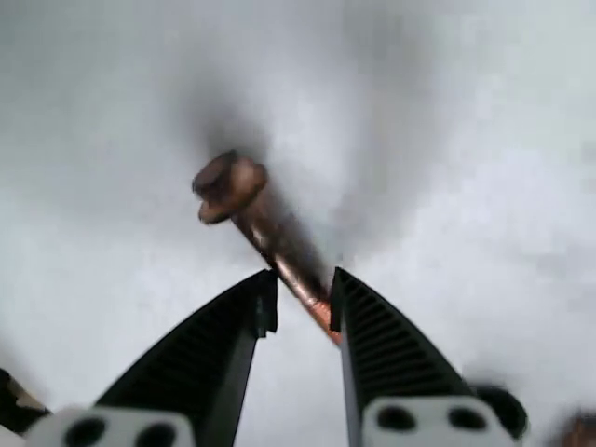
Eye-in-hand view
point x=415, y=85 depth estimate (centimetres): 9.4
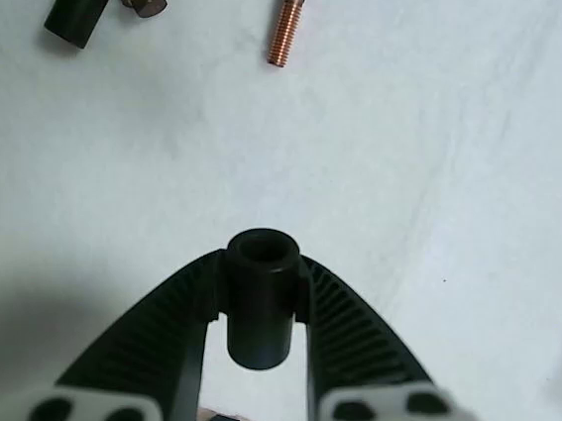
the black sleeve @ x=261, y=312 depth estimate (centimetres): 13.1
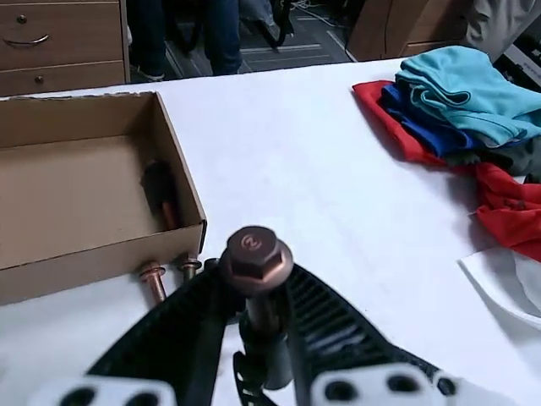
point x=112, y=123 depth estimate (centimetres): 36.1
